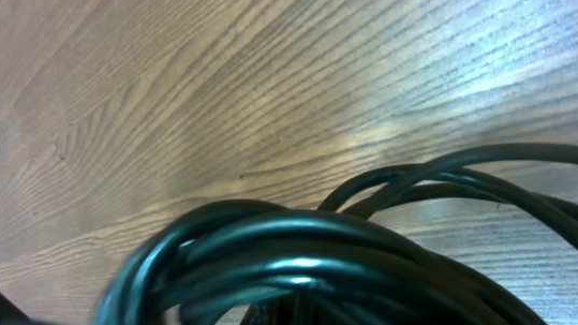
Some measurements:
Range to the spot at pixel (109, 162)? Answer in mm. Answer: approximately 392 millimetres
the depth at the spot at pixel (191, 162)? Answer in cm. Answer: approximately 31.7 centimetres
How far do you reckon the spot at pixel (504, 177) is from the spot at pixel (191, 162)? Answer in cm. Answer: approximately 24.4 centimetres
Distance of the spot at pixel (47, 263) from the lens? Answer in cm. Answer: approximately 52.7 centimetres
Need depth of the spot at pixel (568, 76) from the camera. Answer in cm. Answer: approximately 16.0 centimetres
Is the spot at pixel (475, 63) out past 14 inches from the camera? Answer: nope
